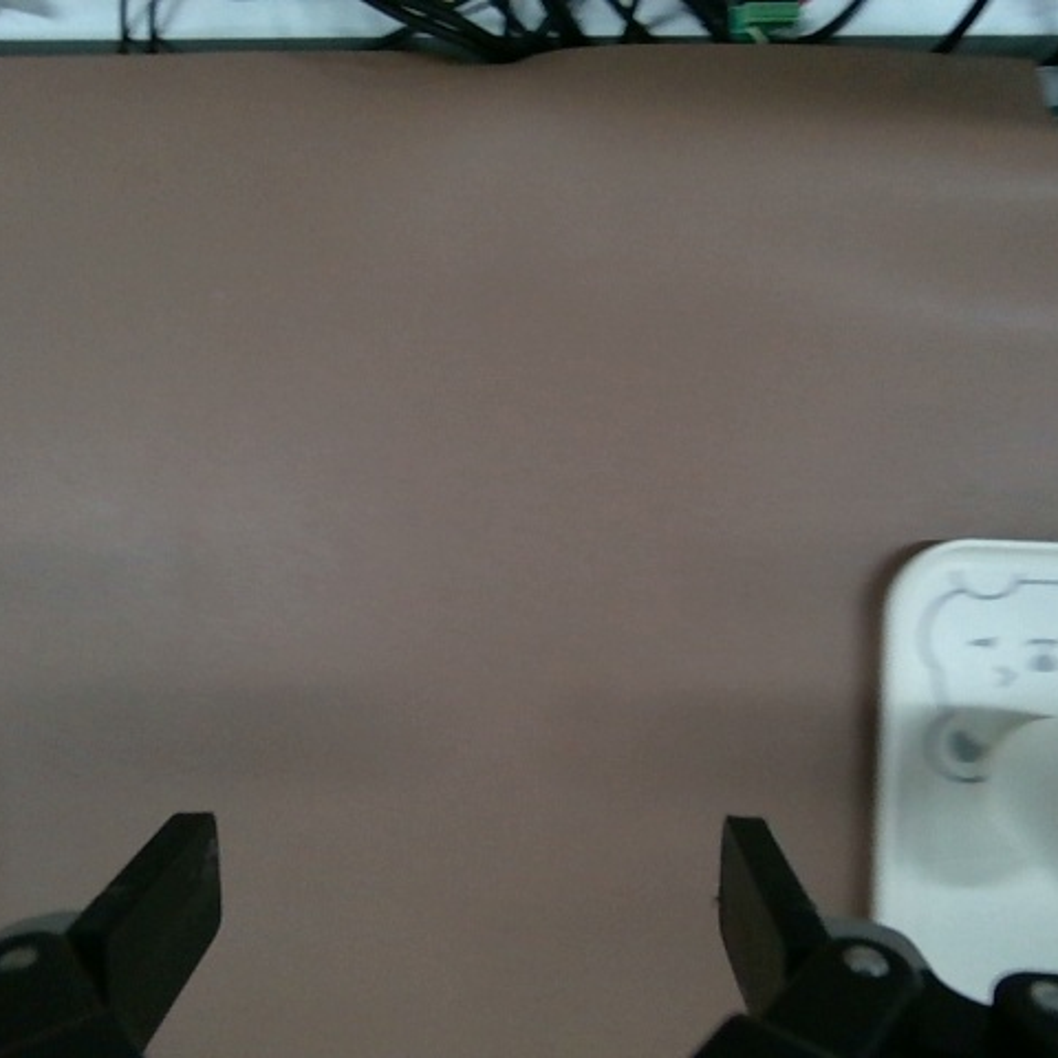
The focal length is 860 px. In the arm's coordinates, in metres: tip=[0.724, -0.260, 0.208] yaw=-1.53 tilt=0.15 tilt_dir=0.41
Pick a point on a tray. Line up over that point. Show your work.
Tray: at (909, 728)
Where the gripper would land: (528, 705)
Offset right in the image ≈ 0.163 m
Offset up in the image ≈ -0.012 m
Image right, in the arm's axes = (cos(yaw), sin(yaw)) = (cos(-1.53), sin(-1.53)) = (0.041, -0.999)
Image up, in the arm's axes = (-sin(yaw), cos(yaw)) = (0.999, 0.041)
Move = offset right × image right + offset up × image up = 0.163 × (0.041, -0.999) + (-0.012) × (0.999, 0.041) = (-0.005, -0.163) m
Goal = tip + move = (0.724, -0.260) + (-0.005, -0.163) = (0.719, -0.423) m
Distance to move = √((-0.005)² + (-0.163)²) = 0.163 m
Lined up before moving (within 0.02 m)? 0.163 ≥ 0.02, so no
